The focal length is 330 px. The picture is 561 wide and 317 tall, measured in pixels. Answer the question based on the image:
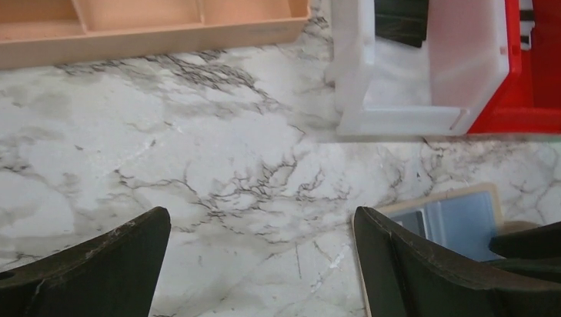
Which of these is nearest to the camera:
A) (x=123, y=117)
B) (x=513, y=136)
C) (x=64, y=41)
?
(x=64, y=41)

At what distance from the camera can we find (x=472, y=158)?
332 mm

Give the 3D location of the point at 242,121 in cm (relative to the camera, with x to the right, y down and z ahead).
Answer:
(-3.3, -3.2, 28.7)

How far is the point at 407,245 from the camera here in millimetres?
96

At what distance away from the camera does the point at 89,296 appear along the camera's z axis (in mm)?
82

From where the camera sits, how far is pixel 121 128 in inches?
10.48

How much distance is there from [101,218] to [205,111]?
119 millimetres

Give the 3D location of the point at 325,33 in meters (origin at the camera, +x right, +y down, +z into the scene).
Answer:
(0.042, -0.115, 0.311)

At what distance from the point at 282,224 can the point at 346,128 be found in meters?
0.097

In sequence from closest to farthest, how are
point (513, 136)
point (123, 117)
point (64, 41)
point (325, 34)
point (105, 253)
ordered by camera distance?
point (105, 253) → point (64, 41) → point (123, 117) → point (325, 34) → point (513, 136)

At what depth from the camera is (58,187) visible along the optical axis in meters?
0.253

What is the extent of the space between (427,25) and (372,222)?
0.937 feet

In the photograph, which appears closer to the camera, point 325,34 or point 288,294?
point 288,294

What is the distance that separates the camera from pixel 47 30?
250 mm

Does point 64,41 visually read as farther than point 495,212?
No

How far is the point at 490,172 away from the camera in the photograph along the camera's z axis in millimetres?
335

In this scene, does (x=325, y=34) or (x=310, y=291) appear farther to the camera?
(x=325, y=34)

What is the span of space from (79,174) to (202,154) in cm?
9.5

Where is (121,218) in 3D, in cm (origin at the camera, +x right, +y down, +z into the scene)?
(-12.5, 4.7, 26.0)

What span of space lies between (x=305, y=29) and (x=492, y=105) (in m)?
0.172

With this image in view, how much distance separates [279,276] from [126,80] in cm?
20.6

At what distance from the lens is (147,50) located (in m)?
0.265

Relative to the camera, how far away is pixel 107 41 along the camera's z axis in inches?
9.49
